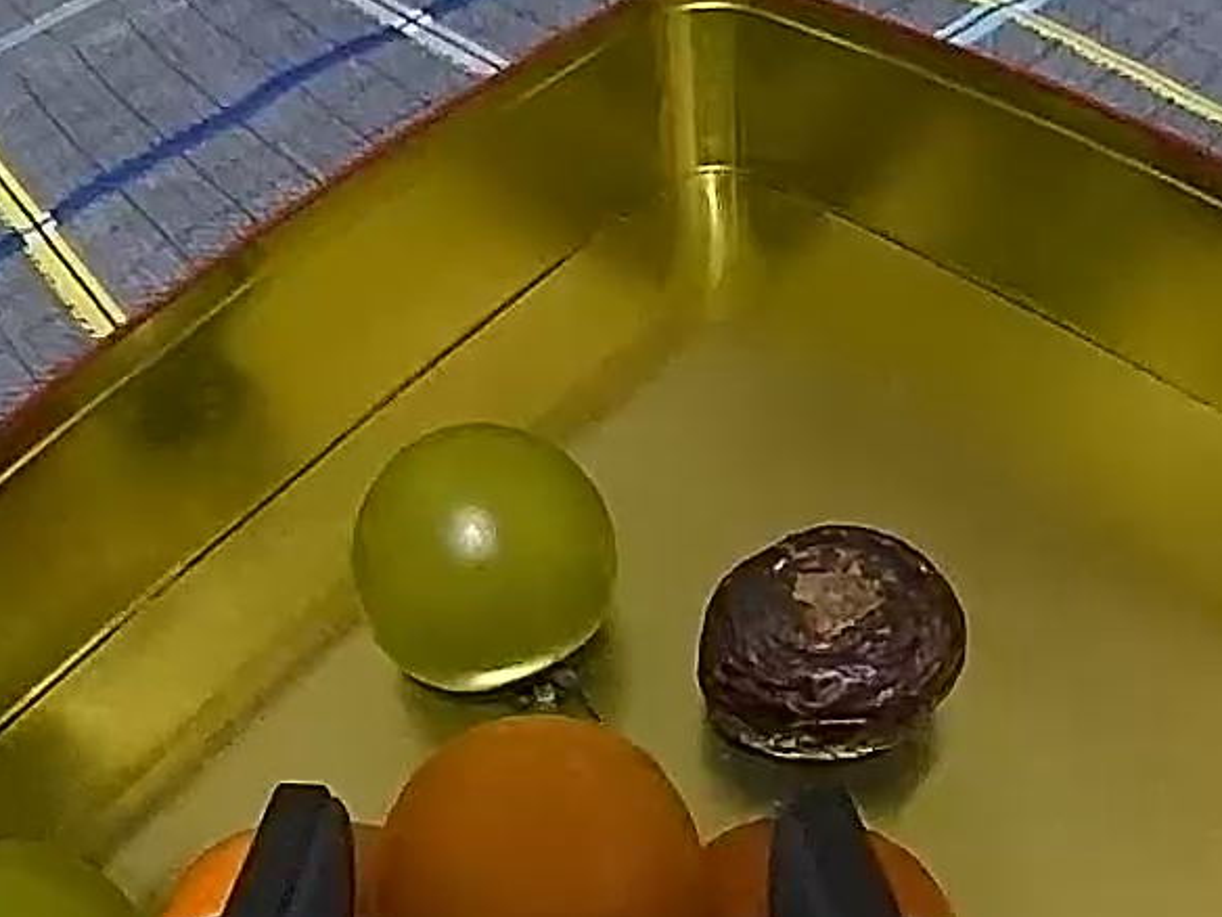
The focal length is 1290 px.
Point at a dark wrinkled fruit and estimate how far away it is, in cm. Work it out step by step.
Location: (838, 635)
Endpoints: (702, 642), (965, 642)
Span in pixels = 965 − 702 = 263 px
Actual span ≈ 3.5 cm
Depth = focal length × actual span / span in pixels = 1290 × 3.5 / 263 = 17.2 cm
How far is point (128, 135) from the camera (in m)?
0.298
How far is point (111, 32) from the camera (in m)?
0.324
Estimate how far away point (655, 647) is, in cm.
18.9
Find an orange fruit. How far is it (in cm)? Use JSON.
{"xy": [536, 907], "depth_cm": 11.2}
